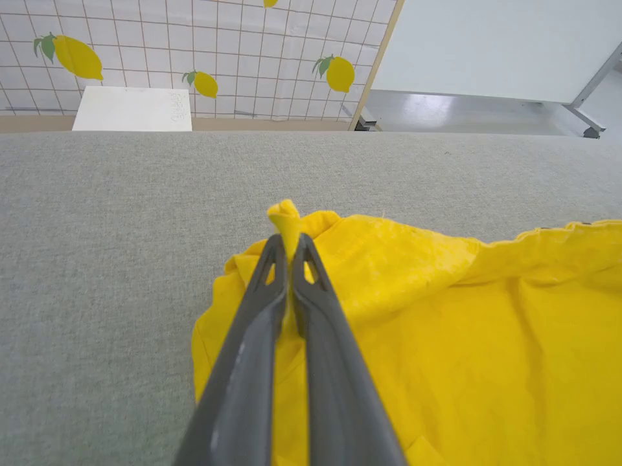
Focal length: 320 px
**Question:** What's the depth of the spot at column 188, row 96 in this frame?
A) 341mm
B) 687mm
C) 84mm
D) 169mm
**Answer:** B

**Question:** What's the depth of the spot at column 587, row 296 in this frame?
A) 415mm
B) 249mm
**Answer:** B

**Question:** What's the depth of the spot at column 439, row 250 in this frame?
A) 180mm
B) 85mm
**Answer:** A

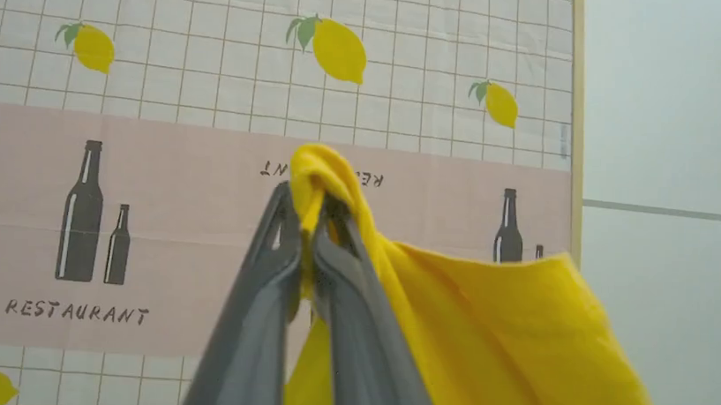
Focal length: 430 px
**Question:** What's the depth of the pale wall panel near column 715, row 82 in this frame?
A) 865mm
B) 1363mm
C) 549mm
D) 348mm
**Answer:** A

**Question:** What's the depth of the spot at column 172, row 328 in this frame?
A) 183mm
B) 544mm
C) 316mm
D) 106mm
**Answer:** B

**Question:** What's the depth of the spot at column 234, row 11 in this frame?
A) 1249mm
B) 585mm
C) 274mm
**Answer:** B

